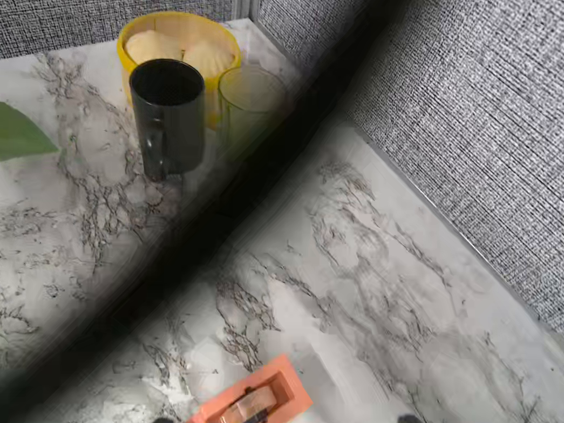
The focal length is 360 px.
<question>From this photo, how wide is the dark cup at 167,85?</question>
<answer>0.075 metres</answer>
